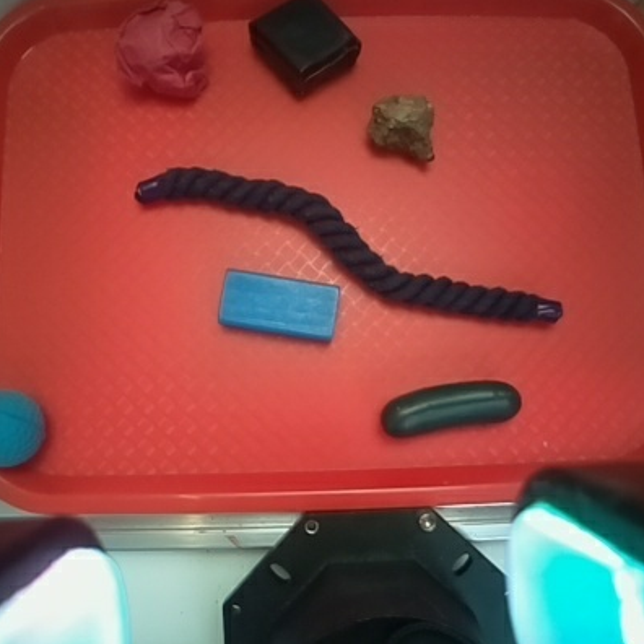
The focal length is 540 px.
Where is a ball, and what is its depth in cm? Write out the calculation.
Location: (2, 431)
Opposite edges: (4, 391), (4, 467)
Span in the image = 467 - 391 = 76 px
Actual span ≈ 3.9 cm
Distance = focal length * actual span / span in the image = 540 * 3.9 / 76 = 27.7 cm
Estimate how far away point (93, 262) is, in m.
0.30
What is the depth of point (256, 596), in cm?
25.9
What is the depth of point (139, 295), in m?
0.30
